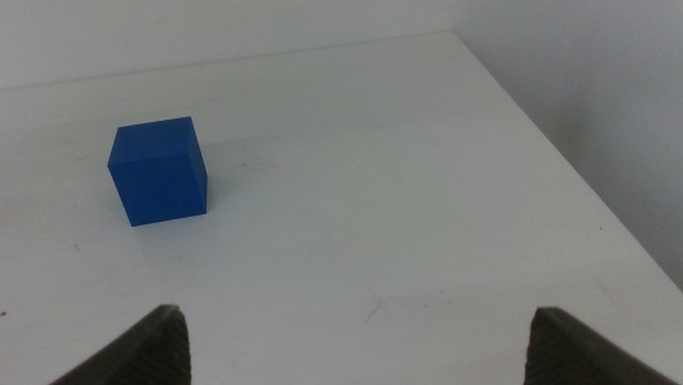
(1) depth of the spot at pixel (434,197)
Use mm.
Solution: 385 mm
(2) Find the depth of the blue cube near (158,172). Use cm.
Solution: 35.9 cm
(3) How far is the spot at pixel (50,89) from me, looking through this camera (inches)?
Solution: 23.5 in
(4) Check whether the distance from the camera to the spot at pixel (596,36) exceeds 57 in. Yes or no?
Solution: no
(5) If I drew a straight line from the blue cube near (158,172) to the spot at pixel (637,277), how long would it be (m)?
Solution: 0.288 m
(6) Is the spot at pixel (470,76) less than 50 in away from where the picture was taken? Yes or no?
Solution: yes
